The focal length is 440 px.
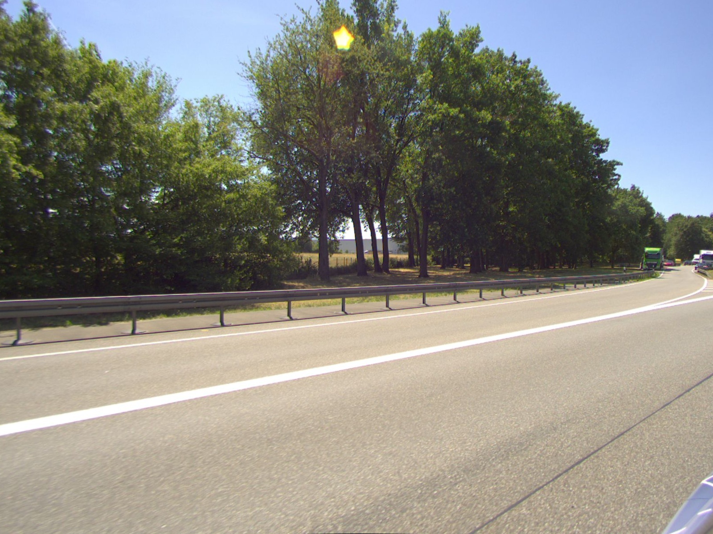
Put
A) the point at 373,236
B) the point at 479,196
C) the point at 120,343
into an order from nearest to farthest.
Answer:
the point at 120,343 → the point at 479,196 → the point at 373,236

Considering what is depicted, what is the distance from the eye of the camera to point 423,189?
32218 mm

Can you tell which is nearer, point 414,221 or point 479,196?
point 479,196

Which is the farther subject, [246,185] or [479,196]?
[479,196]

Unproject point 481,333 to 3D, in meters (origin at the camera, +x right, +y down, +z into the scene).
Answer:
(2.59, 1.34, 9.18)

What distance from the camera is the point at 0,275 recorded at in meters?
12.2

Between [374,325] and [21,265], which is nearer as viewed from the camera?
[374,325]

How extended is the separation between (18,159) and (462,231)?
27.0m

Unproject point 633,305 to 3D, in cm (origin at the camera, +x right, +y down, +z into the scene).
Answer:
(938, 126, 1492)

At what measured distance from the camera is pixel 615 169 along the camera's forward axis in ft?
186

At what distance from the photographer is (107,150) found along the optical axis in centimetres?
1367

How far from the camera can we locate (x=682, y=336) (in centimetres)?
888

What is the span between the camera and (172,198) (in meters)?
18.8

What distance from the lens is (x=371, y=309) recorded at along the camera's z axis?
47.0 feet

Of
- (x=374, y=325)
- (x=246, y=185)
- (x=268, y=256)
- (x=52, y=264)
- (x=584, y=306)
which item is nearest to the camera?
(x=374, y=325)

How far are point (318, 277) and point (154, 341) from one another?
21377 mm

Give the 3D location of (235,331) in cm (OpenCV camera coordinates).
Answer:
(-257, 133, 950)

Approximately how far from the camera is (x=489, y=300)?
1726 cm

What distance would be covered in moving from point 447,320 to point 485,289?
42.8ft

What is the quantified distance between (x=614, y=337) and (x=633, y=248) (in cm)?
7389

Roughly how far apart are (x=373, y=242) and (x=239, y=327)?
1464 inches

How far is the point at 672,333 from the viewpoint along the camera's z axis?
9.30 metres

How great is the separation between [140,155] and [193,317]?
8.83 meters
